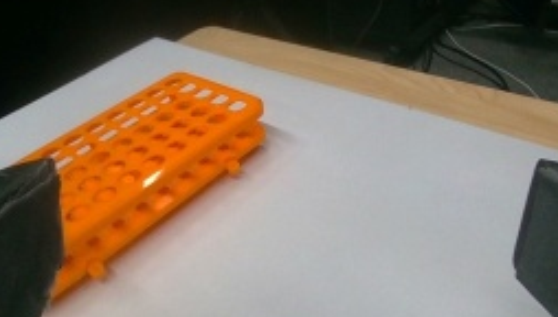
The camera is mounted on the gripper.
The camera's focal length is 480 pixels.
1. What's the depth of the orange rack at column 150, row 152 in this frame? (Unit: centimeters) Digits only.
36.6
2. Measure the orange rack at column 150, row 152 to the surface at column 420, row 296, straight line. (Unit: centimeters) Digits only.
21.6
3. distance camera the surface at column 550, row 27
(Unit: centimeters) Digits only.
186.4
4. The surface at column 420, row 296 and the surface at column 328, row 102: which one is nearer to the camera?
surface at column 420, row 296
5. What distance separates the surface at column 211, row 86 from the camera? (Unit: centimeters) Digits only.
43.8
